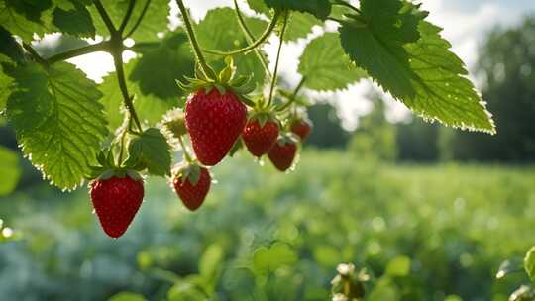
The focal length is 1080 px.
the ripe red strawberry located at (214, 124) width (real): 1 inch
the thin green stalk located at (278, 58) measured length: 2 inches
